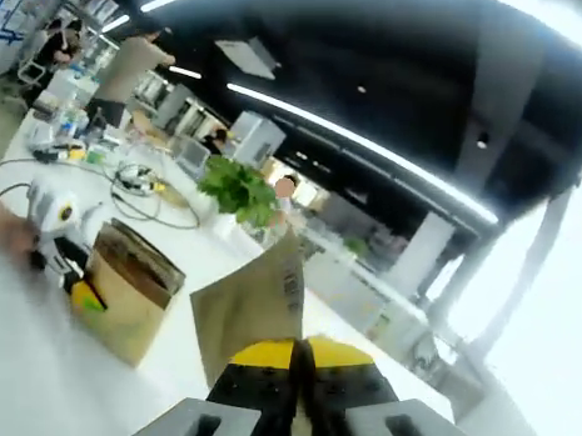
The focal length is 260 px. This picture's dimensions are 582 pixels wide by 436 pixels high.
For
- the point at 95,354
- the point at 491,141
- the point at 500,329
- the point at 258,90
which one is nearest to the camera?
the point at 95,354

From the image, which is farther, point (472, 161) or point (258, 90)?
point (258, 90)

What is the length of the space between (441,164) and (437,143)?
50.5cm

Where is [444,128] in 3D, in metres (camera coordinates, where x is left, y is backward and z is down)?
(-1.885, -2.742, -1.110)

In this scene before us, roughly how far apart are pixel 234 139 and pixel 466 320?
5147mm

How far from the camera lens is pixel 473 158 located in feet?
9.08

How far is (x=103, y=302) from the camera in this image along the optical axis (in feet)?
0.85

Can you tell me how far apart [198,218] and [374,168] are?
4884 millimetres

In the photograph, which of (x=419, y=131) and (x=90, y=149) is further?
(x=419, y=131)

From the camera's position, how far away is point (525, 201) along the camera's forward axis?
2563 millimetres

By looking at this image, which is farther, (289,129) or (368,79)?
(289,129)

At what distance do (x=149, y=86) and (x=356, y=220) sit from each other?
5.59m

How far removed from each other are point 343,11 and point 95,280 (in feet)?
9.57

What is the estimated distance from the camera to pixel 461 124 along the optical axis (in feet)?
8.01

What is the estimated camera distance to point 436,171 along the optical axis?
3.80 meters

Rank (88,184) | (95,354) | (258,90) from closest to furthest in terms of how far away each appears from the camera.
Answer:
(95,354)
(88,184)
(258,90)

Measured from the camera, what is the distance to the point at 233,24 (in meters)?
3.28

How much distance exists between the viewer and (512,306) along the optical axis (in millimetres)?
1656

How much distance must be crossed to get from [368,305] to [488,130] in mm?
2391

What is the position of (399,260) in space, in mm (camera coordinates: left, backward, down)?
(-2332, -5332, 915)

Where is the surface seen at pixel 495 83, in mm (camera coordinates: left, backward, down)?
(-1771, -1579, -1184)

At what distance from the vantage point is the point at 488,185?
2979 mm

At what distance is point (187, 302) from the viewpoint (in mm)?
516
